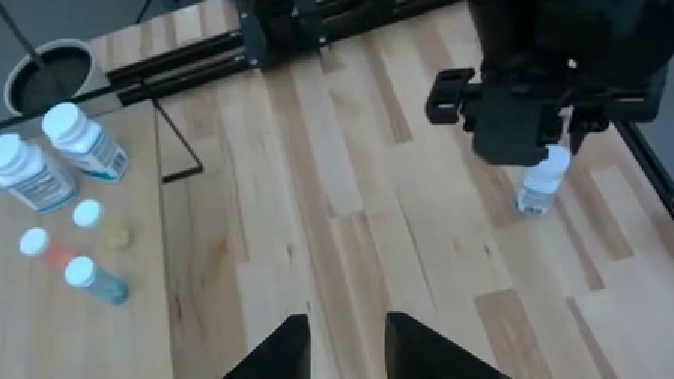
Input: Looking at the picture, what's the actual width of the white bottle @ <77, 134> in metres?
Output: 0.046 m
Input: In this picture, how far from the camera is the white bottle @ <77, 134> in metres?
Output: 0.467 m
